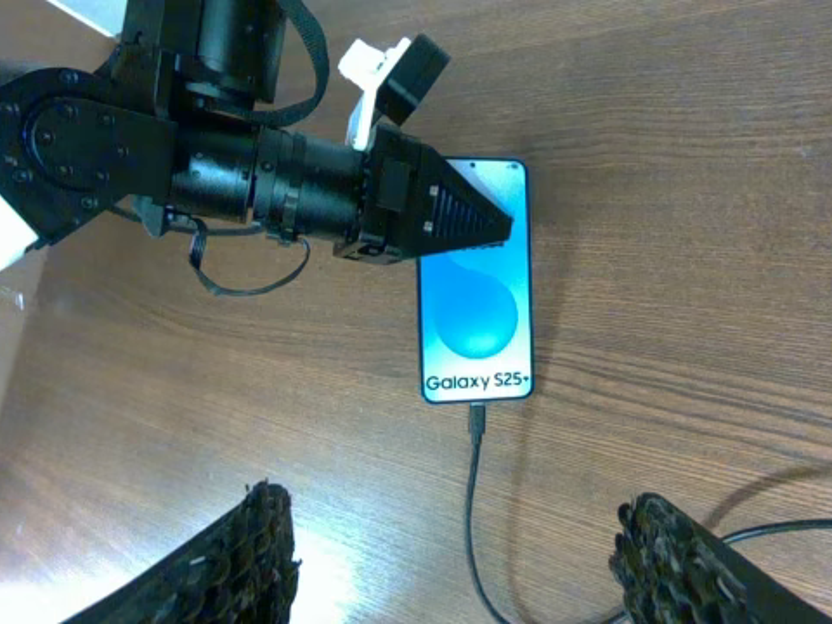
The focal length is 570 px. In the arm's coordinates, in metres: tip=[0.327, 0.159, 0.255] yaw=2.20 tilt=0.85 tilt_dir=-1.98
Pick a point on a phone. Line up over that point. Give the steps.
Phone: at (475, 279)
Going straight down, the gripper lands at: (700, 483)
Gap right in the picture ≈ -0.112 m
Gap up in the picture ≈ 0.121 m
Picture right, in the arm's axes = (cos(yaw), sin(yaw)) = (cos(2.20), sin(2.20)) = (-0.589, 0.808)
Picture up, in the arm's axes = (-sin(yaw), cos(yaw)) = (-0.808, -0.589)
Move = gap right × picture right + gap up × picture up = -0.112 × (-0.589, 0.808) + 0.121 × (-0.808, -0.589) = (-0.032, -0.162) m
New position = tip + move = (0.327, 0.159) + (-0.032, -0.162) = (0.295, -0.003) m
Distance to move = √((-0.032)² + (-0.162)²) = 0.165 m
Lined up to begin with (within 0.02 m)? 0.165 ≥ 0.02, so no
